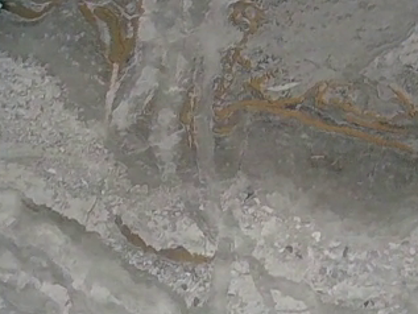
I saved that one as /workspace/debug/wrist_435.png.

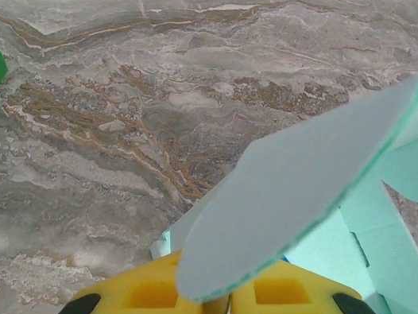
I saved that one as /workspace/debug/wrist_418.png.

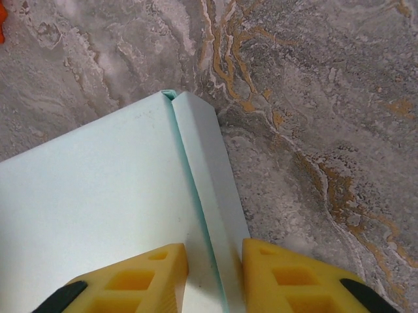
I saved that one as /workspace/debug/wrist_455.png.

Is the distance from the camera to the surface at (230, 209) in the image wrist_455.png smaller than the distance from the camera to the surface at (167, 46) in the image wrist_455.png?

Yes.

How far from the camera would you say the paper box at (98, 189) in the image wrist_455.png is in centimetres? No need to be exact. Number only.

10

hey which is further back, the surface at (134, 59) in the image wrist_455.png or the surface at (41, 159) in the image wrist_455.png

surface at (134, 59) in the image wrist_455.png

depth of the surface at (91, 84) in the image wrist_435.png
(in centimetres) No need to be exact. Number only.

20

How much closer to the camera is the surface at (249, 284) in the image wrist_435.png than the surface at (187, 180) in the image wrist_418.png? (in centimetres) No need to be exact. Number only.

4

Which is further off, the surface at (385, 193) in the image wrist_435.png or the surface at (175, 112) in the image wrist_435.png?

surface at (175, 112) in the image wrist_435.png

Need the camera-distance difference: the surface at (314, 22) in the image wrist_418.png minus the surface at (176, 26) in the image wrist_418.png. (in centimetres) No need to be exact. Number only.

6

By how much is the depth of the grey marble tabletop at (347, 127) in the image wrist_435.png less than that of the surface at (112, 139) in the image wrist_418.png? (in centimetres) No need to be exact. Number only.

4

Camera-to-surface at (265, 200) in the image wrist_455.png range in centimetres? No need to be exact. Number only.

12

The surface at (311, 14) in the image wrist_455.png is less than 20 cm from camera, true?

Yes.

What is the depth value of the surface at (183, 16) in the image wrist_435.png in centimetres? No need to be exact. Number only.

19

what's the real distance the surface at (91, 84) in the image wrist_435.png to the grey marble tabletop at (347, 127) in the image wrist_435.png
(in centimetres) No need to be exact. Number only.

10

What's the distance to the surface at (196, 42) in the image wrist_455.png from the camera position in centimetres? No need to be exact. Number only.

13

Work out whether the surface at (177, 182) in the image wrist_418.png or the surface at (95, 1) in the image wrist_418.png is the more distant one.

surface at (95, 1) in the image wrist_418.png

